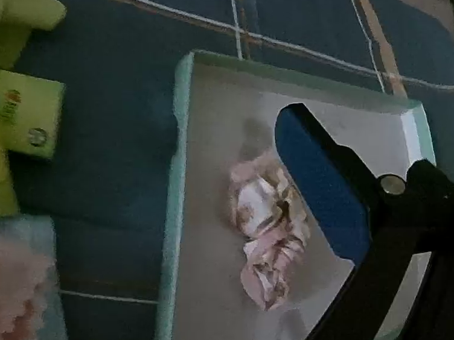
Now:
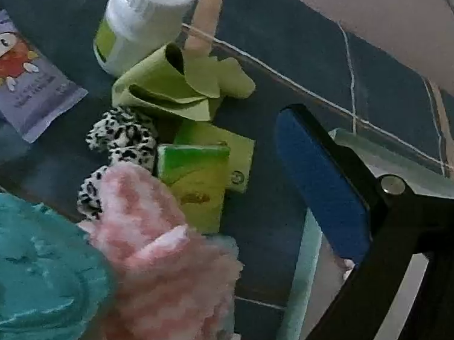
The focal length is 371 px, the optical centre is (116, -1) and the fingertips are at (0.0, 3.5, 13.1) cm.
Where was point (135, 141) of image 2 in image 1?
out of view
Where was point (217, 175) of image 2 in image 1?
out of view
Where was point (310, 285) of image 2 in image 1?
[175, 263]
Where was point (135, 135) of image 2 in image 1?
out of view
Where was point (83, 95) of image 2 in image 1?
out of view
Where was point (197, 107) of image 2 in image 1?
out of view
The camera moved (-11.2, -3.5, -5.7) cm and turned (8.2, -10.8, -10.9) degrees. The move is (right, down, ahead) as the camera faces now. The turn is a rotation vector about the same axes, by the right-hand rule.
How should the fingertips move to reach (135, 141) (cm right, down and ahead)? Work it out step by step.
In image 1: out of view, so can't triangulate
Depth: about 22.9 cm
Right of the camera: about 1.2 cm
Down from the camera: about 9.3 cm
Offset = (right, down, depth) - fingertips = (1.2, 9.3, 22.9) - (0.0, 3.5, 13.1) = (1.2, 5.8, 9.8) cm
If I closed now, would that point be between the fingertips? no
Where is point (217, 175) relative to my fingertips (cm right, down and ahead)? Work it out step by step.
In image 1: out of view, so can't triangulate
Depth: about 21.7 cm
Right of the camera: about 6.6 cm
Down from the camera: about 11.6 cm
Offset = (right, down, depth) - fingertips = (6.6, 11.6, 21.7) - (0.0, 3.5, 13.1) = (6.6, 8.1, 8.6) cm
If I closed now, would that point be between the fingertips? no
